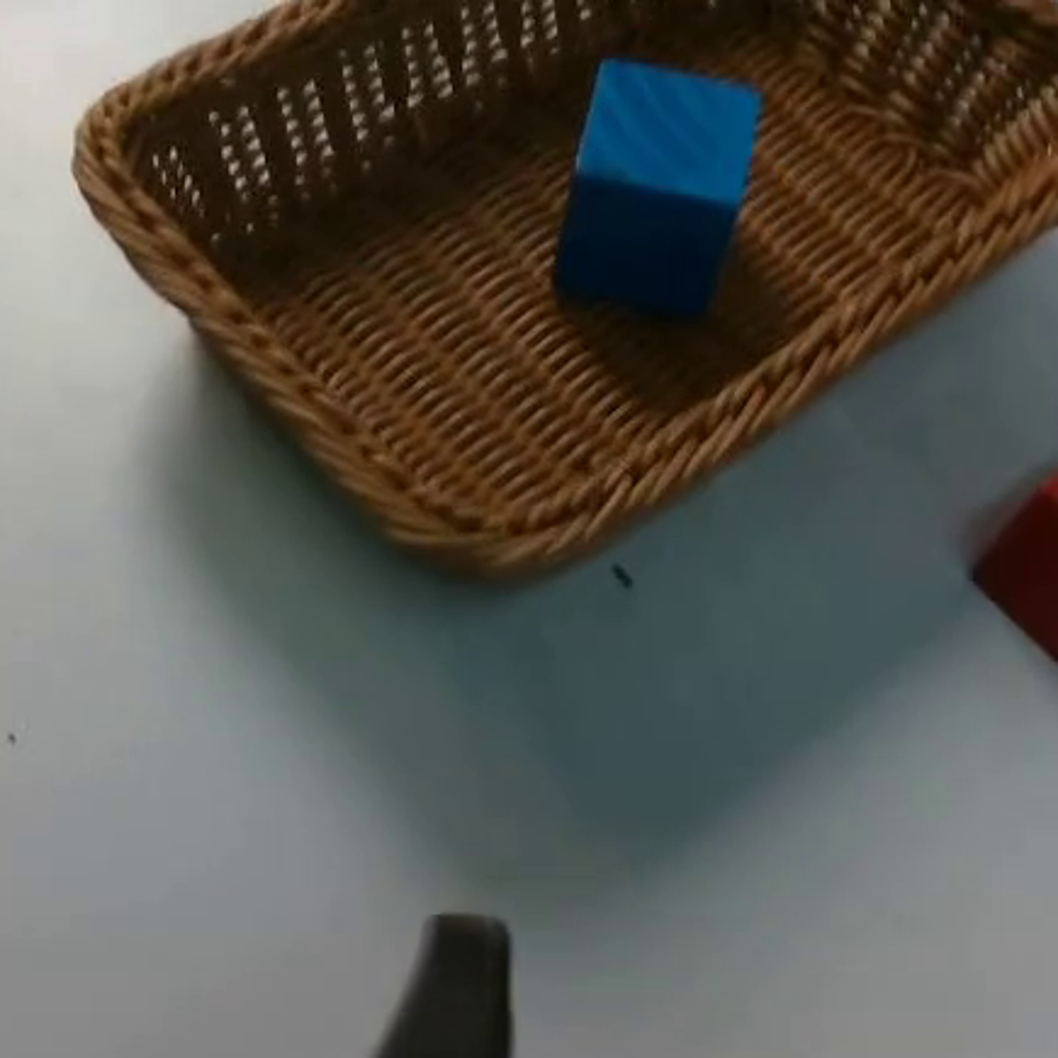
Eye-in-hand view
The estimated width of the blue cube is 4.9 centimetres.
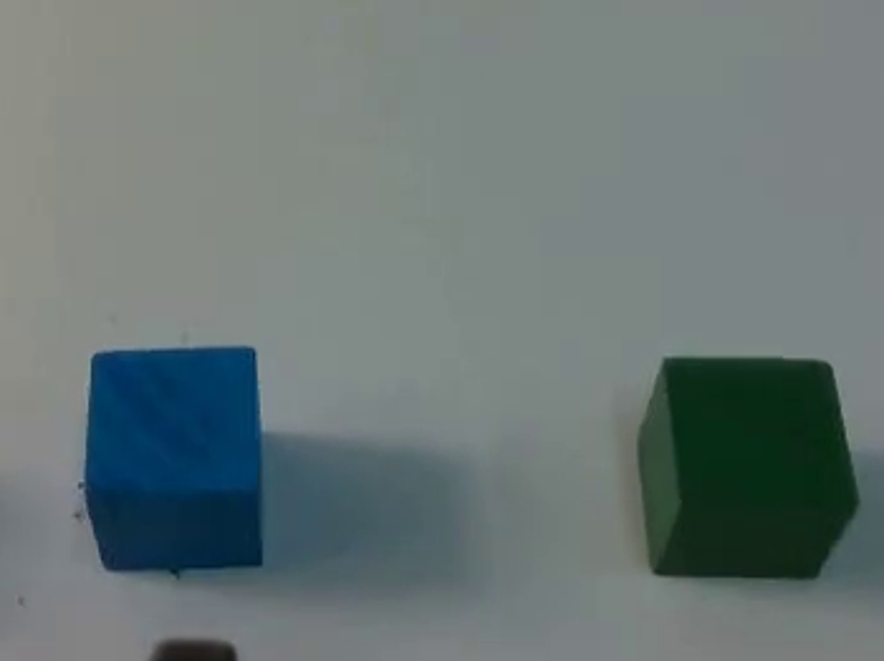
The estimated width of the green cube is 6.6 centimetres.
